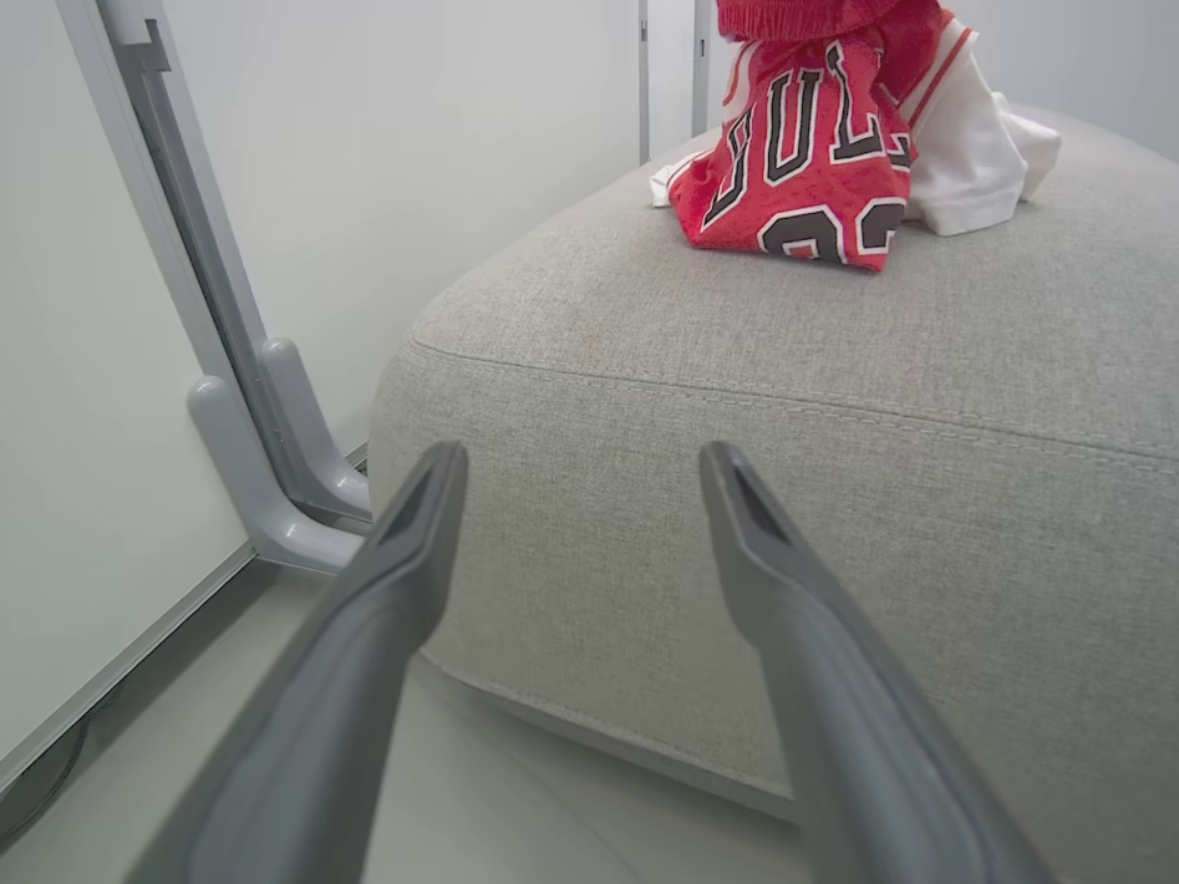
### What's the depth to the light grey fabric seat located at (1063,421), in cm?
Looks like 21.2 cm.

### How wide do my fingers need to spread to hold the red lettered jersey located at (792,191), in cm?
Best guess: 9.6 cm.

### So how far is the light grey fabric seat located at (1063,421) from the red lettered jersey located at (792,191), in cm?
Roughly 15.3 cm in a straight line.

